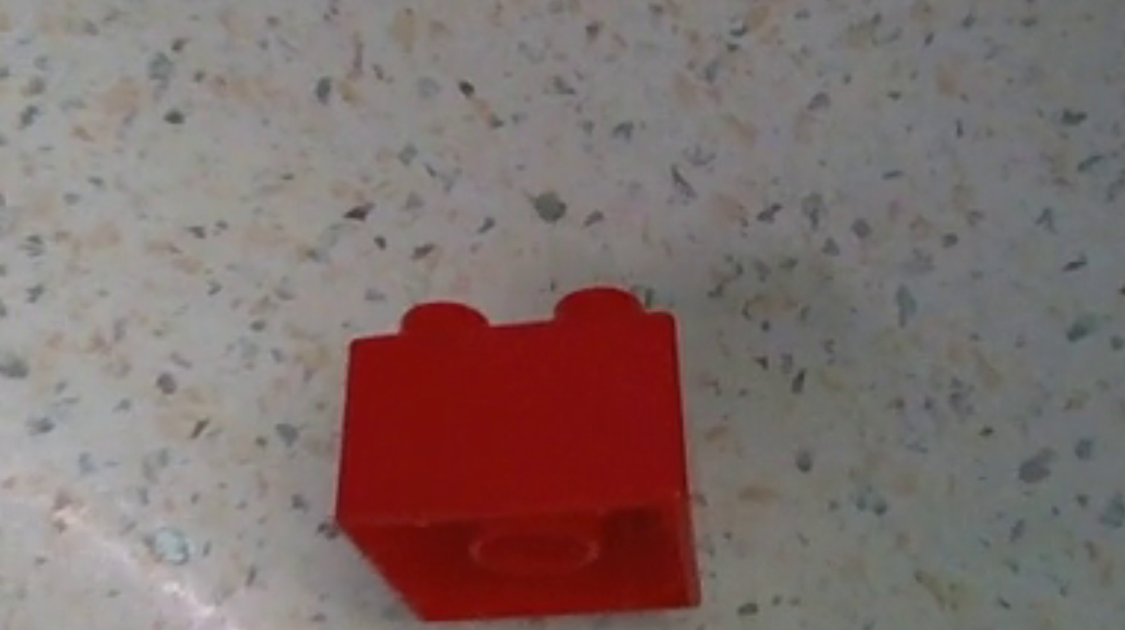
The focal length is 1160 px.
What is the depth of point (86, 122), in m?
0.14
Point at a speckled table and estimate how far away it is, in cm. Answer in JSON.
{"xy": [63, 75], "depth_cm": 14.2}
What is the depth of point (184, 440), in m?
0.14
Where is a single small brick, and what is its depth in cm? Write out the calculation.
Position in the image: (519, 448)
Edge pixels: (338, 472), (685, 444)
Apparent size = sqrt((685 - 338)^2 + (472 - 444)^2) = 348 px
Physical size ≈ 3.1 cm
Depth = focal length * physical size / apparent size = 1160 * 3.1 / 348 = 10.3 cm
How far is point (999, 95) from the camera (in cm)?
12.9
